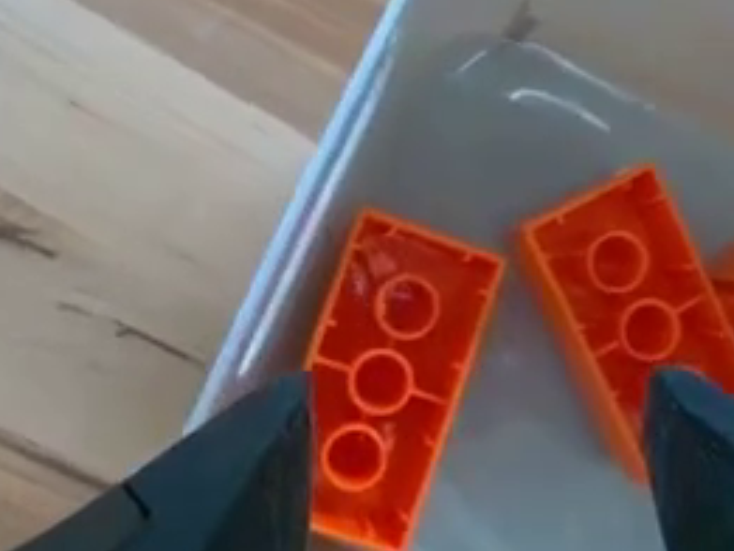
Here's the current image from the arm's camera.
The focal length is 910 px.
Prompt: Straight-line distance, point 15,243 to point 597,21? Report lengths in inches.
Response: roughly 5.4 inches

Prompt: Let me know the depth of point 15,243. Report lengths in inches.
Response: roughly 8.1 inches

Prompt: Tell me the distance between the camera and point 468,88. Report lengths in inches.
Response: roughly 8.3 inches

Prompt: Not the pixel distance, the real one: how far is point 544,181 from point 648,26? Report lengths in inches.
Response: roughly 1.7 inches

Prompt: Which one's further back, point 544,181 or point 648,26?
Response: point 544,181

